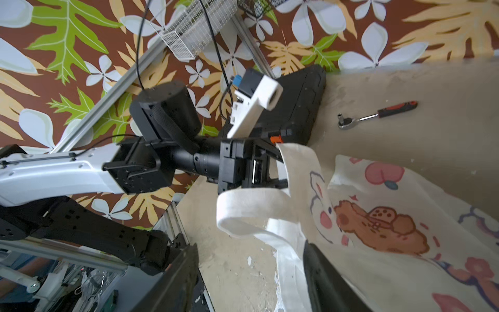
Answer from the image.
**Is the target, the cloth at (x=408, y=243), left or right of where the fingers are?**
Right, no doubt.

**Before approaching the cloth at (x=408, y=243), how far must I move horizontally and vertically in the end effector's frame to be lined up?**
Go 209 millimeters right and 111 millimeters down.

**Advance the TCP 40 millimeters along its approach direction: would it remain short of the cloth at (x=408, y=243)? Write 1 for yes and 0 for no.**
1

